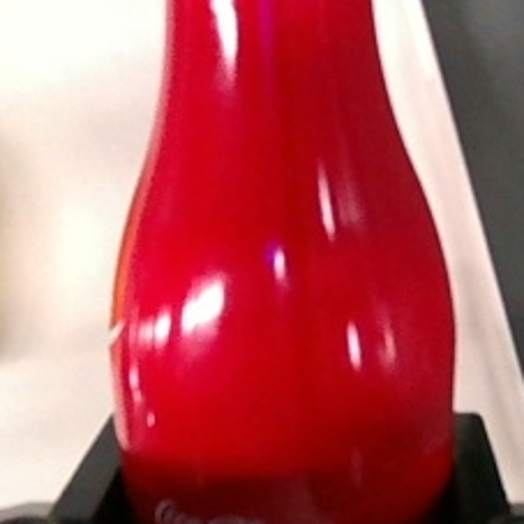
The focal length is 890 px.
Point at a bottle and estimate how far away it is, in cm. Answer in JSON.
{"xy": [280, 352], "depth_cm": 10.3}
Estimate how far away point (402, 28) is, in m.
0.199
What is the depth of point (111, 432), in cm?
14.1
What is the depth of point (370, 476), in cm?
10.9
